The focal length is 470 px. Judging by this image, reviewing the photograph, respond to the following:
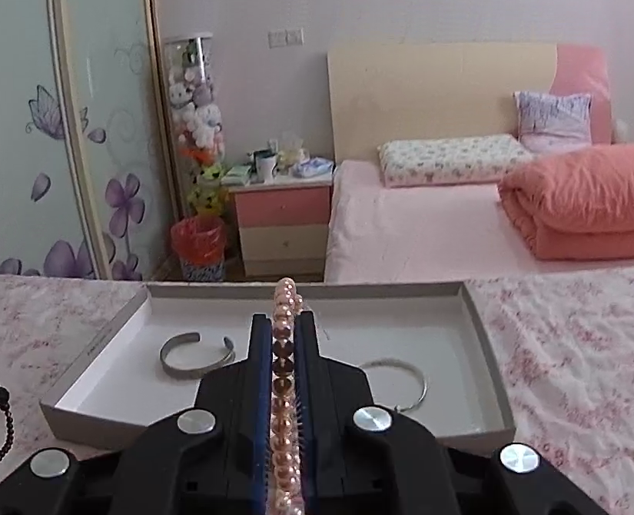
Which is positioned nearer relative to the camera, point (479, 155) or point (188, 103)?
point (479, 155)

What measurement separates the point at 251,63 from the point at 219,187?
2.145ft

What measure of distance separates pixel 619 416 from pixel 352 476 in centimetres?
31.5

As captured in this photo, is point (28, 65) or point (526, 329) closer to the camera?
point (526, 329)

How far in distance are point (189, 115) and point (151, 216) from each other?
524 mm

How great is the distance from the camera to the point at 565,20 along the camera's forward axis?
2002mm

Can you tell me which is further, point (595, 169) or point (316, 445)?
point (595, 169)

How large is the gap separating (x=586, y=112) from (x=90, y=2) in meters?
2.35

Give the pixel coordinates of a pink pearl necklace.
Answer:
[286,370]

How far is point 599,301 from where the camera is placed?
0.43 meters

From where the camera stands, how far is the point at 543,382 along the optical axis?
335mm

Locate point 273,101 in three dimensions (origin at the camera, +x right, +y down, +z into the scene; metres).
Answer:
(-0.217, -0.783, 2.300)

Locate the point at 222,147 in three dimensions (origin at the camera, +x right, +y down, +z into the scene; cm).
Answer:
(-49.2, -57.3, 240.0)

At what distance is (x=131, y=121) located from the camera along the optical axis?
6.580ft

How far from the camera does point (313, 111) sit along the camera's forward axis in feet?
7.57

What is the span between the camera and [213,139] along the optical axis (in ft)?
7.25

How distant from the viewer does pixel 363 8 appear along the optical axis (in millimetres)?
2087

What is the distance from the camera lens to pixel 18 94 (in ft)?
4.06
